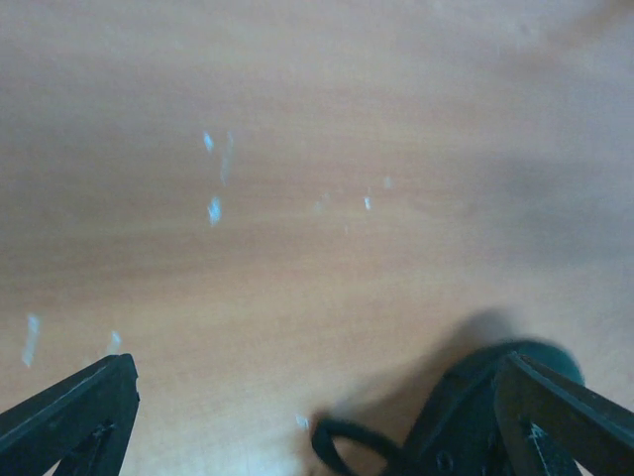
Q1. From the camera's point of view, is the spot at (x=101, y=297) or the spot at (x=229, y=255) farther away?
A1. Farther: the spot at (x=229, y=255)

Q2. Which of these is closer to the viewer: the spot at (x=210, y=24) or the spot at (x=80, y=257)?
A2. The spot at (x=80, y=257) is the nearer one.

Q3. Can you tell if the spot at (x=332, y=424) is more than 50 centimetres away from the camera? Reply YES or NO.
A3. NO

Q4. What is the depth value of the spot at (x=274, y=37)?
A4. That's 24.4 centimetres.

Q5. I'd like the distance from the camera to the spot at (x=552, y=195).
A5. Around 35.3 centimetres.

